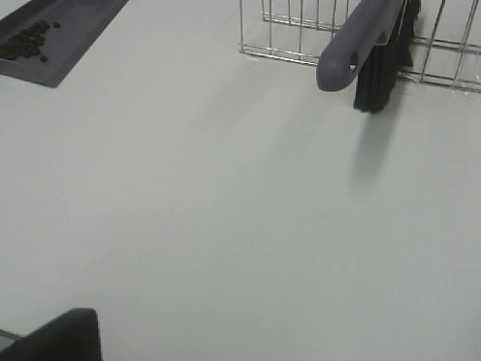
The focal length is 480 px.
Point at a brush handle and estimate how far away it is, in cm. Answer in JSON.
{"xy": [368, 24], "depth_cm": 40.4}
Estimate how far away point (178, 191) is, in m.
0.46
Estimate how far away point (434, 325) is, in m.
0.38
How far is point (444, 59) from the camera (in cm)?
60.1
